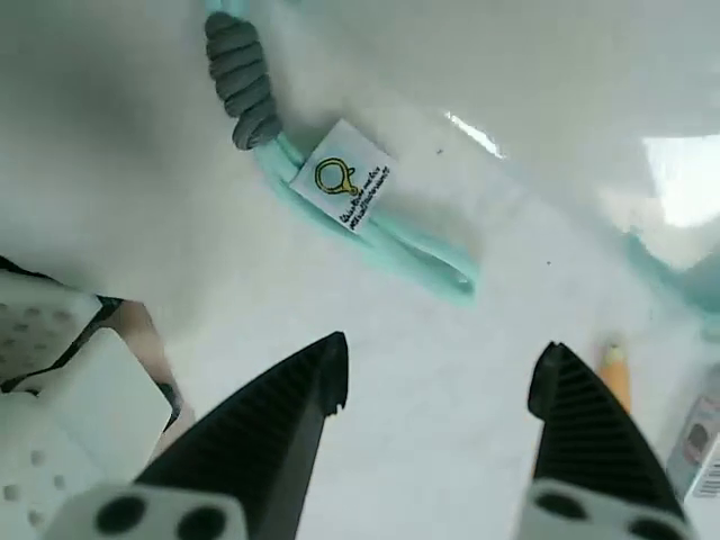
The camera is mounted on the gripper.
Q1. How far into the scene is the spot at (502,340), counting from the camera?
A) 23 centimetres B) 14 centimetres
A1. A

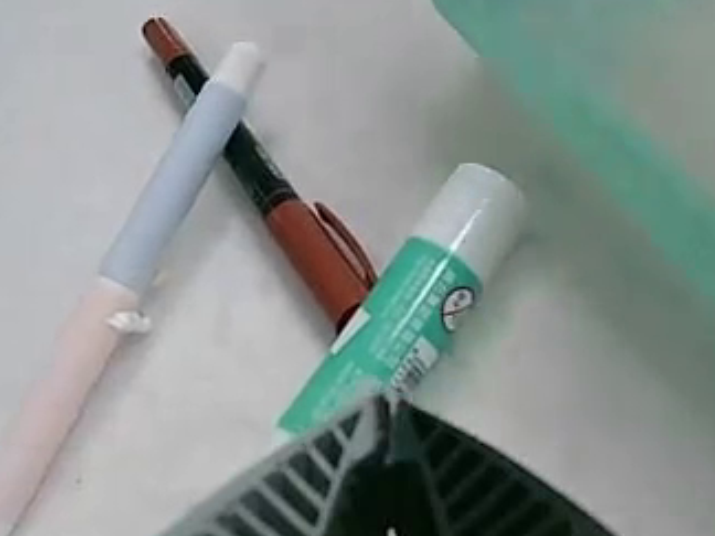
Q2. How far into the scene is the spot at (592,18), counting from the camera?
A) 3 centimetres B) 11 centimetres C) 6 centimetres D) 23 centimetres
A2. D

